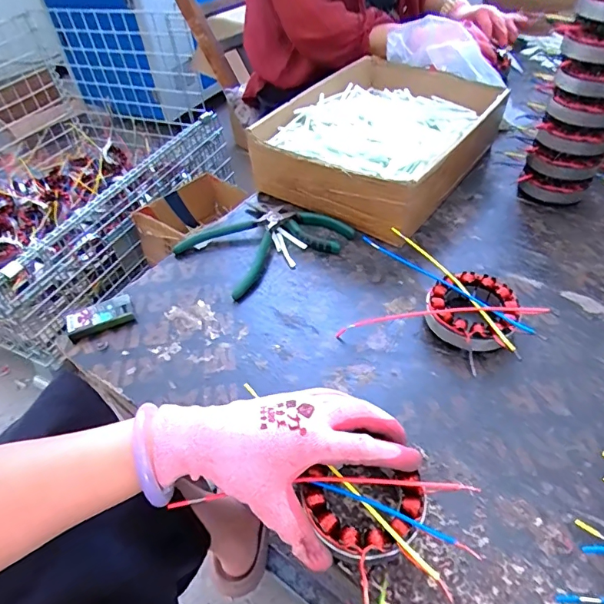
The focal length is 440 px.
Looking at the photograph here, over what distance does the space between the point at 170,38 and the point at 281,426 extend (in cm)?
121.5

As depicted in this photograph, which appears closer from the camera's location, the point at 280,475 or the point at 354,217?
the point at 280,475

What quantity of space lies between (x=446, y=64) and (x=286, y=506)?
68.5 centimetres

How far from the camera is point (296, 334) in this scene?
0.454 m

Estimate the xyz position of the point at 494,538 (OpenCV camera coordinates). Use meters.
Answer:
(0.137, 0.169, 0.317)

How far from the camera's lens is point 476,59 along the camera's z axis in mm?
637

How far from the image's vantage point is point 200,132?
1263mm

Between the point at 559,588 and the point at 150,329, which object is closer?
the point at 559,588

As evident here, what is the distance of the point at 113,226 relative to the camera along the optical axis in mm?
1093

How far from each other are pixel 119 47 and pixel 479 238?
121.9 centimetres

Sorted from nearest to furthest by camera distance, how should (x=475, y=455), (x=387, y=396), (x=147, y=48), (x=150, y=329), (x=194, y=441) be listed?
(x=194, y=441)
(x=475, y=455)
(x=387, y=396)
(x=150, y=329)
(x=147, y=48)

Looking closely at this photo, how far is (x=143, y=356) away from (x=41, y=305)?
0.680 meters

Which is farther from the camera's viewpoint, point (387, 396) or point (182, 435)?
point (387, 396)

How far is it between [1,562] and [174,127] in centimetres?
136.4

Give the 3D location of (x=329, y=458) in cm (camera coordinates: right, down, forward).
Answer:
(1.8, 10.5, 29.9)

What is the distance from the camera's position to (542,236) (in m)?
0.550

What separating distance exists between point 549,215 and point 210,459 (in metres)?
0.521

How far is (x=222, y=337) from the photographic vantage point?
0.455 metres

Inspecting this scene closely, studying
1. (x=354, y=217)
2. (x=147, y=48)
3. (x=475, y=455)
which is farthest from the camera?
(x=147, y=48)

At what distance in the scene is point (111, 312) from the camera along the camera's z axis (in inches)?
18.60

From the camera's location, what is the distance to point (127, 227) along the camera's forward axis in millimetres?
1099

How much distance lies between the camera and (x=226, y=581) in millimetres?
633

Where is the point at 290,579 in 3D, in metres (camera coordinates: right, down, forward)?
(-0.017, 0.412, 0.660)
